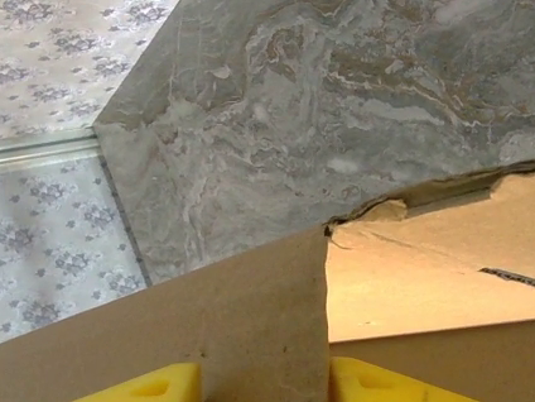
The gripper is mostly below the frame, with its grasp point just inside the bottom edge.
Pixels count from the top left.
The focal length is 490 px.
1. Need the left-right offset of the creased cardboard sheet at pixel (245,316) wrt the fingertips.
left by 0.4 centimeters
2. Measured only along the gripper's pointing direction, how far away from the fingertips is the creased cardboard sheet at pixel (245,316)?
1.1 centimeters
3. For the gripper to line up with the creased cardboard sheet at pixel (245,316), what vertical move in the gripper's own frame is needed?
up by 0.7 centimeters
